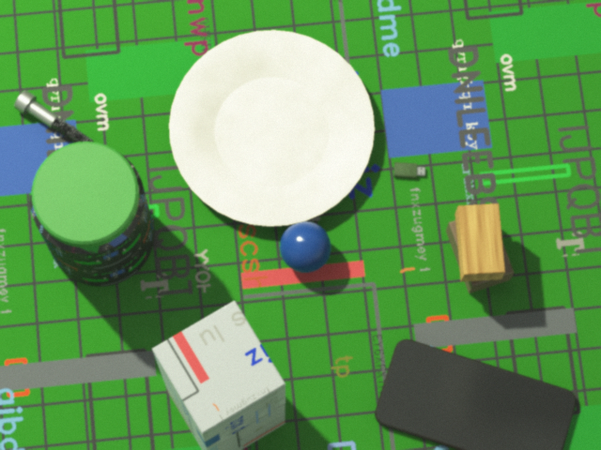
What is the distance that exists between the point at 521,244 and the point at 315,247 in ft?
0.594

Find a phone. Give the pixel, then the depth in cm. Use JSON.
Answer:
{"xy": [470, 402], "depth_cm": 153.3}

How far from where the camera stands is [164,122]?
1.599 metres

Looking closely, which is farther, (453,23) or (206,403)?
(453,23)

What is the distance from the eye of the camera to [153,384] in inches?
60.73

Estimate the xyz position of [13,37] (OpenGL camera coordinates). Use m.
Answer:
(-0.250, 0.163, -1.616)

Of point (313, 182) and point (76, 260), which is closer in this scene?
point (76, 260)

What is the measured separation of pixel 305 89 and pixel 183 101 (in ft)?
0.349

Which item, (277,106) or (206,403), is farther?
(277,106)

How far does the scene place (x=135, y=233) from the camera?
4.794 ft

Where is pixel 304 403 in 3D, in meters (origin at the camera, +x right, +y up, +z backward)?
(0.004, -0.148, -1.540)

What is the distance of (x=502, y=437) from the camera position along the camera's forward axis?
60.11 inches

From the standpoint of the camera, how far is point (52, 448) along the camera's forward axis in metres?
1.529

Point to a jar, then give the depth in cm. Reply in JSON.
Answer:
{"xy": [93, 213], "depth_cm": 142.9}

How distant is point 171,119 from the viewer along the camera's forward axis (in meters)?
1.581

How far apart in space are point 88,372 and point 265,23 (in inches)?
13.43

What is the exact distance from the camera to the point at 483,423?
1.529 metres

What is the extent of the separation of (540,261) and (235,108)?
292 mm

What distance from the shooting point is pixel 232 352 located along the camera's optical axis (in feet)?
4.406
